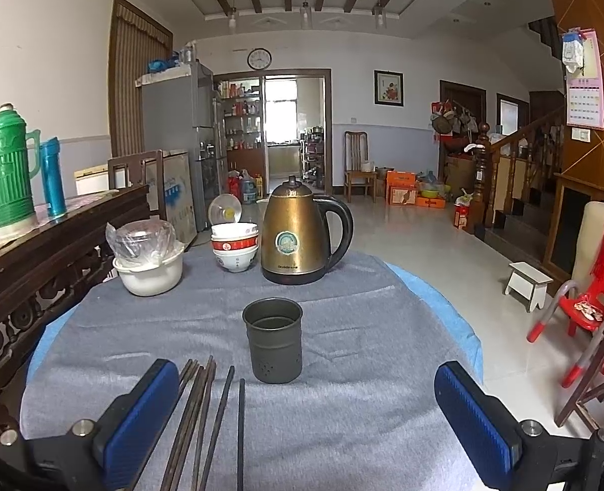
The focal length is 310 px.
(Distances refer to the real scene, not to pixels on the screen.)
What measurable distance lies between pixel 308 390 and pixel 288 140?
492.3 centimetres

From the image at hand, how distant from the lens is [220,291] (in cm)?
66.9

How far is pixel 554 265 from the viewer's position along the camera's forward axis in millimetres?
1691

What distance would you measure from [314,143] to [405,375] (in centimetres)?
486.7

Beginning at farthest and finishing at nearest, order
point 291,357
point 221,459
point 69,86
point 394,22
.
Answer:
1. point 394,22
2. point 69,86
3. point 291,357
4. point 221,459

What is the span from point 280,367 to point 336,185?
4.639 m

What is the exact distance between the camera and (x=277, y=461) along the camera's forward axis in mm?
282

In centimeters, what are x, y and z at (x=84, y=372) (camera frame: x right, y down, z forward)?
(-36.8, 20.4, 38.9)

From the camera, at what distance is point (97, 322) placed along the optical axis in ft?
1.764

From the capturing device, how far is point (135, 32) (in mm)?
2314

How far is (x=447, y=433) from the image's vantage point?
29.4 centimetres

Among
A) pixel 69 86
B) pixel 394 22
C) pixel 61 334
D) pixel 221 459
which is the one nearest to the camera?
pixel 221 459

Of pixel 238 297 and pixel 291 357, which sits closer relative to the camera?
pixel 291 357

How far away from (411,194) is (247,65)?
317.1cm

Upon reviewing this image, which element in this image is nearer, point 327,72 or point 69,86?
point 69,86

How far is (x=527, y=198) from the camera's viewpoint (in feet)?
9.009

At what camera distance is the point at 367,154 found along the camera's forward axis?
4.669 metres

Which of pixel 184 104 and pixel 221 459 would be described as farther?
pixel 184 104

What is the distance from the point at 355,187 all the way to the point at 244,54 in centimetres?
276.9

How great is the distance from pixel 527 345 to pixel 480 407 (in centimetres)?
170.6

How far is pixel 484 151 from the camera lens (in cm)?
264.0

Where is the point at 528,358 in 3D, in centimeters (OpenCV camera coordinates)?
(113.7, 53.8, 115.7)

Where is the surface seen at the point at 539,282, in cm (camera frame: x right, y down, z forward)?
(145.6, 19.5, 147.0)
